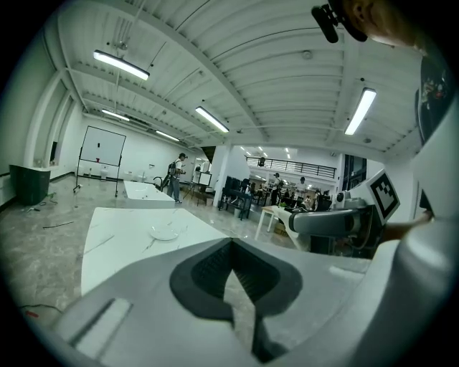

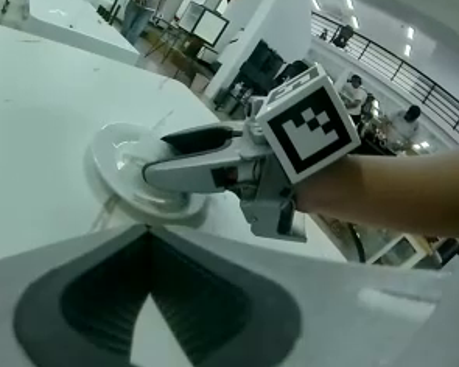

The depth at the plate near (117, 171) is 23 cm.
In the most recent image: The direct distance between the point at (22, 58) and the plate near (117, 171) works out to 26 cm.
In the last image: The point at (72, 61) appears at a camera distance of 33 cm.
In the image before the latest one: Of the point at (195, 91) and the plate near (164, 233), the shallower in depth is the plate near (164, 233).
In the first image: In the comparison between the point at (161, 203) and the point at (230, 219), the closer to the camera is the point at (161, 203).
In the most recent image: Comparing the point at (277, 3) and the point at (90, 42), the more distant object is the point at (277, 3).
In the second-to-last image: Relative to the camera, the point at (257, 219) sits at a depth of 354 cm.
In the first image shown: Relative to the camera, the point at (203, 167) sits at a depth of 508 cm.
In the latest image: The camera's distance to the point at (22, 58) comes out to 23 cm.
